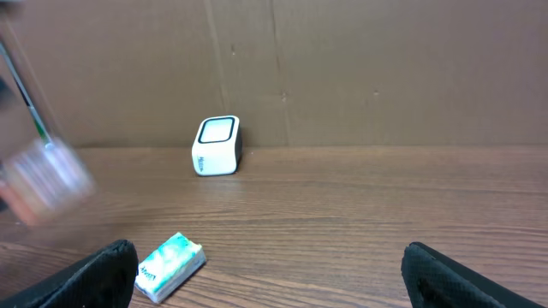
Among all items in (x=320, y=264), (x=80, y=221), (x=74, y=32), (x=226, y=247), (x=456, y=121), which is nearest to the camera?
(x=320, y=264)

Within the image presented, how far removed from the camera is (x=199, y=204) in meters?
0.482

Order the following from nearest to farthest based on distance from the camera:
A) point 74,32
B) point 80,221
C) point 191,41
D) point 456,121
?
point 80,221, point 456,121, point 191,41, point 74,32

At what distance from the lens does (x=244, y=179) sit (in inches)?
21.38

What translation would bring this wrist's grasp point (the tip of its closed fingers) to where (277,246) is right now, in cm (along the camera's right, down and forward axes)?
(0.8, 8.8, 26.9)

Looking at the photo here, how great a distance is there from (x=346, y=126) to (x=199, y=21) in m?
0.393

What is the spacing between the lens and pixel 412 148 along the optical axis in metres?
0.573

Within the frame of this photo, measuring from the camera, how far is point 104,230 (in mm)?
445

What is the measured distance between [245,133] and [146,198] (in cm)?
27.4

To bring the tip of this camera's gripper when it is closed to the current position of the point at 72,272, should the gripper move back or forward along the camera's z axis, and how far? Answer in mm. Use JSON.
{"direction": "back", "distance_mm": 27}

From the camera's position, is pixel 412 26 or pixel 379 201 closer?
pixel 379 201

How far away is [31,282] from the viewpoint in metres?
0.359

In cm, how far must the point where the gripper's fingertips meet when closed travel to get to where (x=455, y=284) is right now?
5.3

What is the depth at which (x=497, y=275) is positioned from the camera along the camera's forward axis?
284 millimetres

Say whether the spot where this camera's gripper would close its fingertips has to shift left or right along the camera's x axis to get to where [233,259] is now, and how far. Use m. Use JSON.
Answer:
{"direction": "left", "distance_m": 0.048}

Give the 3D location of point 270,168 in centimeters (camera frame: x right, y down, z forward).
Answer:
(-0.3, 3.1, 57.2)

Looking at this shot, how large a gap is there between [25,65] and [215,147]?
708mm

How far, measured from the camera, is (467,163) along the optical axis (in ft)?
1.607

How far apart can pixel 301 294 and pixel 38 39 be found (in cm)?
93.0

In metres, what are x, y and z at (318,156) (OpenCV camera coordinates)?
(0.101, 0.007, 0.595)

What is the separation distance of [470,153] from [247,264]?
467 millimetres

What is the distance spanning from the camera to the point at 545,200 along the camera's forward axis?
0.379m

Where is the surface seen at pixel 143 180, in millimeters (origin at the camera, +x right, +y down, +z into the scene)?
(-274, 60, 592)

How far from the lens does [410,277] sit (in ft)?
0.293

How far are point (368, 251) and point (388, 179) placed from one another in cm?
18.2

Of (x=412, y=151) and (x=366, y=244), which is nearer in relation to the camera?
(x=366, y=244)
